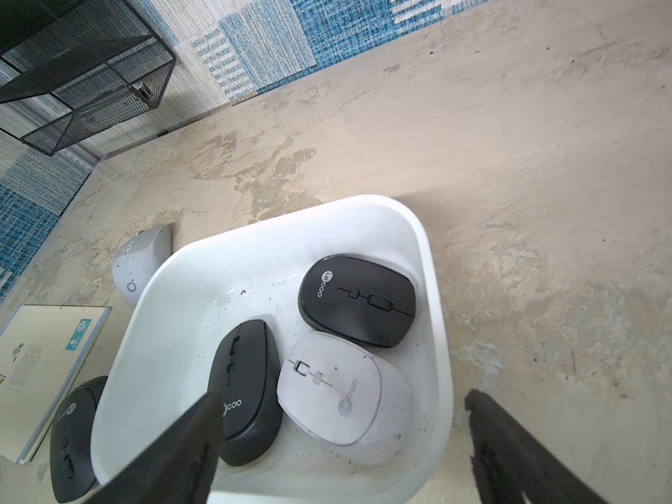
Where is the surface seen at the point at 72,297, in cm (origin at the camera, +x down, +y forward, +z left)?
(6.5, 44.8, 40.4)

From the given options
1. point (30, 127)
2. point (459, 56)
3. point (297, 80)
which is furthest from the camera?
point (30, 127)

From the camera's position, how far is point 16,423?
1.140ft

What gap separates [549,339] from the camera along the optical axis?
17.2cm

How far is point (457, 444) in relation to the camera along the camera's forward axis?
0.552ft

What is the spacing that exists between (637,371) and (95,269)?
63.0 cm

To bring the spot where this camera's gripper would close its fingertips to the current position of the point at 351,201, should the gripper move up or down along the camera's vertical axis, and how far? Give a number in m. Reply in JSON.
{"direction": "up", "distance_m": 0.085}

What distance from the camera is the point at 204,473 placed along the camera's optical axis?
0.087m

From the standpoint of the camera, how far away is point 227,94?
57.0 cm

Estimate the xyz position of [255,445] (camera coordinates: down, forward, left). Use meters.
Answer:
(0.125, 0.198, 0.055)

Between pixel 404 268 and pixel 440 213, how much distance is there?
5.8cm

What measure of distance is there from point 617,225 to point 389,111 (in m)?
0.248

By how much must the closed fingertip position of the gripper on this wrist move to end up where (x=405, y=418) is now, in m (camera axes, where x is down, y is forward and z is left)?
(0.050, 0.086, -0.041)

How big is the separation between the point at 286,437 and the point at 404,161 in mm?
256

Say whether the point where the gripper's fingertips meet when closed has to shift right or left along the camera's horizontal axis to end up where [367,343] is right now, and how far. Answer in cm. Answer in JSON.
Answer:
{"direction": "right", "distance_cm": 1.9}

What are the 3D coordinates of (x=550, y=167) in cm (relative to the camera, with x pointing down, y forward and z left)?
(-6.4, 22.4, -17.5)

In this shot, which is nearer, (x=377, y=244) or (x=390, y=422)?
(x=390, y=422)

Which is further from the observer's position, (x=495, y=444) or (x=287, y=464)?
(x=287, y=464)

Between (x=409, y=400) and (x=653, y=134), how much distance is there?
25.7 cm

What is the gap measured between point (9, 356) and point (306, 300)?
0.507 m

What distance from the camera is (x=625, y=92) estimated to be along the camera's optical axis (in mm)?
227

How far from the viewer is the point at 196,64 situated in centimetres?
53.5

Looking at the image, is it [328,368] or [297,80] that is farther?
[297,80]

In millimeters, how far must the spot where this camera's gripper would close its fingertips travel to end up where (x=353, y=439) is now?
89

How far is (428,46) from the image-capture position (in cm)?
37.6

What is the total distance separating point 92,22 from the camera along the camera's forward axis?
1.633 ft

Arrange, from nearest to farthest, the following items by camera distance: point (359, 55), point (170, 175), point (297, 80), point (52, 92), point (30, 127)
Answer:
point (359, 55) < point (297, 80) < point (170, 175) < point (52, 92) < point (30, 127)
